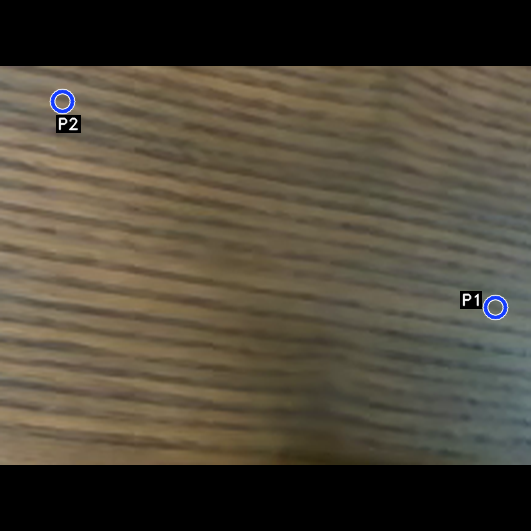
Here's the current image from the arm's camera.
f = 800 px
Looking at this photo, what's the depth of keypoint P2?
4.1 inches
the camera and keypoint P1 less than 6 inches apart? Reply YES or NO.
YES
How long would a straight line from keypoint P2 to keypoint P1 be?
2.7 inches
